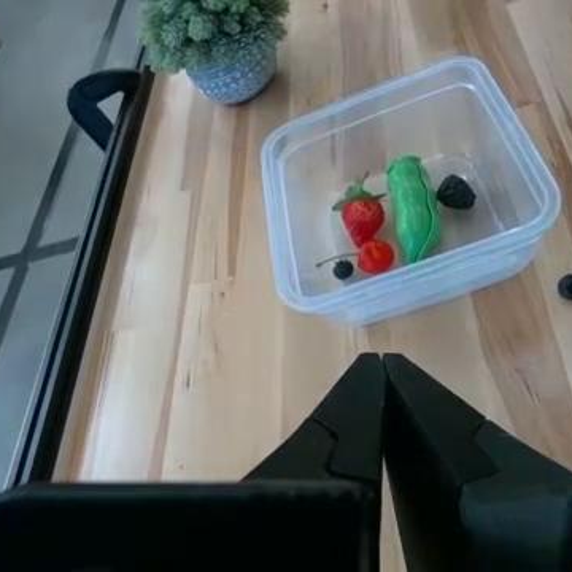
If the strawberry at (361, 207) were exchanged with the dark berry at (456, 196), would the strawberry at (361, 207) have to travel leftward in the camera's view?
No.

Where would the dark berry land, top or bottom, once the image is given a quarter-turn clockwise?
Bottom.

